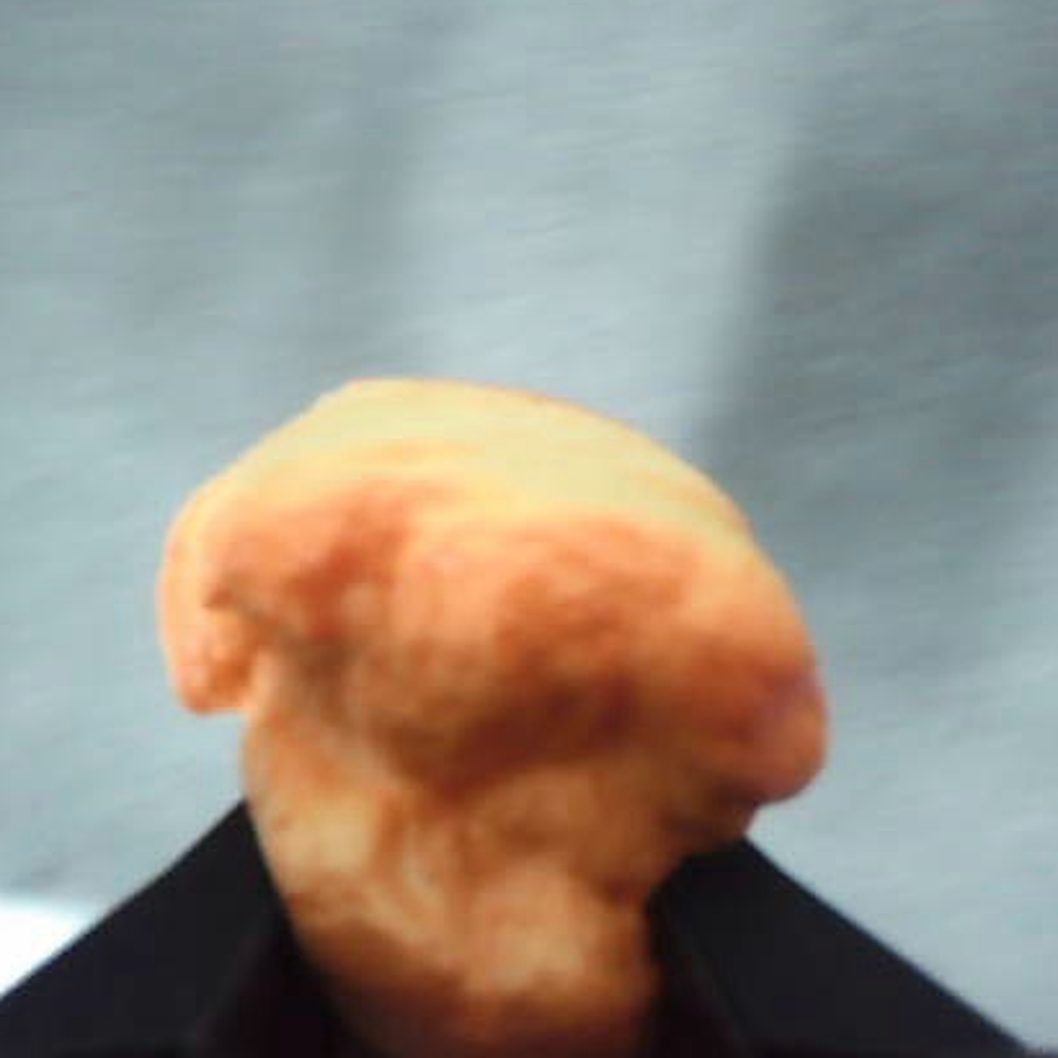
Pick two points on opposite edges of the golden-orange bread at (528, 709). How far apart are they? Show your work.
True span ≈ 4.1 cm
Edges: (261, 844), (782, 583)
Apparent span = √((782 − 261)² + (844 − 583)²) = 583 px
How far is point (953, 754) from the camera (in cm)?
21.9
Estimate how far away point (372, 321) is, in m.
0.238
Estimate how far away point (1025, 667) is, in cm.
21.5
